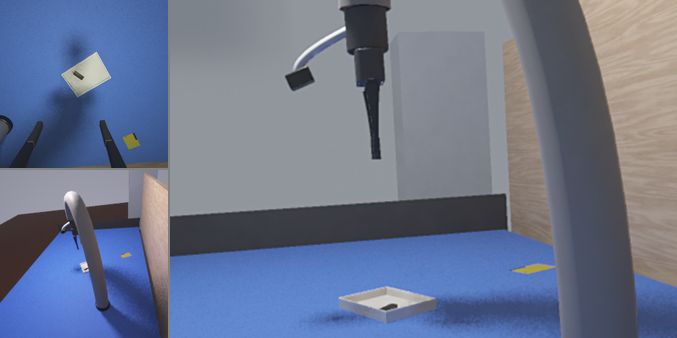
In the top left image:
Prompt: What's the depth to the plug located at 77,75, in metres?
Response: about 0.358m

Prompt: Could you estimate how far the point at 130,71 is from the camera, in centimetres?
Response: about 37.6cm

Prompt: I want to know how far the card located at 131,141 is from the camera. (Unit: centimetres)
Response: about 49.8cm

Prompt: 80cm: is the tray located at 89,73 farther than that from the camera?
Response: no

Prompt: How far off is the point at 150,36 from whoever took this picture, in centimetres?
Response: about 33.9cm

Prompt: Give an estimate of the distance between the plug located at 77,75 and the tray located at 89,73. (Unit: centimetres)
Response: about 4.1cm

